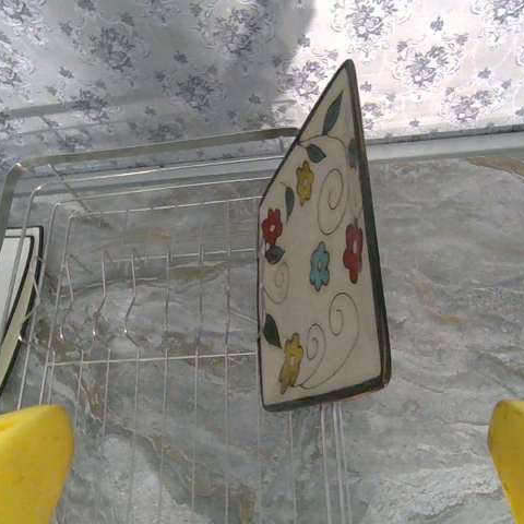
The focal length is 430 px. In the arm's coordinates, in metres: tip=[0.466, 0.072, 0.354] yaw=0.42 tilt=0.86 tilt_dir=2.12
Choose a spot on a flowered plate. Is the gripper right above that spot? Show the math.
Flowered plate: pixel (319, 284)
Spot straight below the gripper: (332, 442)
Offset right in the image ≈ 0.002 m
Offset up in the image ≈ 0.104 m
Image right, in the arm's axes = (cos(yaw), sin(yaw)) = (cos(0.42), sin(0.42)) = (0.913, 0.408)
Image up, in the arm's axes = (-sin(yaw), cos(yaw)) = (-0.408, 0.913)
Move = offset right × image right + offset up × image up = 0.002 × (0.913, 0.408) + 0.104 × (-0.408, 0.913) = (-0.041, 0.096) m
Target = tip + move = (0.466, 0.072) + (-0.041, 0.096) = (0.425, 0.168) m
Length of the move = √((-0.041)² + 0.096²) = 0.104 m
Lined up (within 0.02 m)? 0.104 ≥ 0.02, so no
